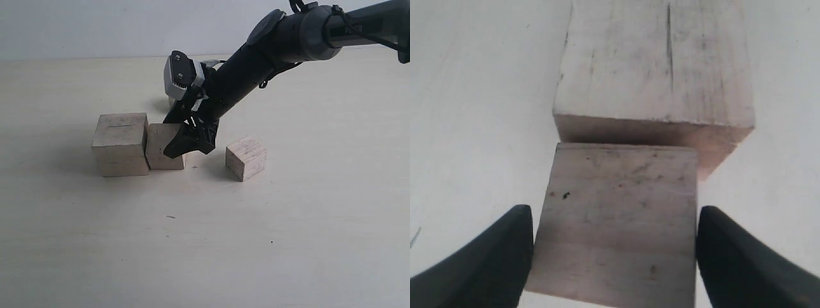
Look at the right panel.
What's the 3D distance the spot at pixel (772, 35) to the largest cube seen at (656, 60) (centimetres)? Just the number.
15.6
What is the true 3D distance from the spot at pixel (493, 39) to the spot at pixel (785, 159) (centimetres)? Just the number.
21.9
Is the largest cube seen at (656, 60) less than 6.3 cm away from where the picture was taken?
no
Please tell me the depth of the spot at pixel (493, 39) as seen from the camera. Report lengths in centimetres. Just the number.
23.7
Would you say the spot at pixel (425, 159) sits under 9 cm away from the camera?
no
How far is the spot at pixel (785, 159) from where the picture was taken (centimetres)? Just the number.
20.0
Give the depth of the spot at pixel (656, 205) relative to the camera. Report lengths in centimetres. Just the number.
11.6
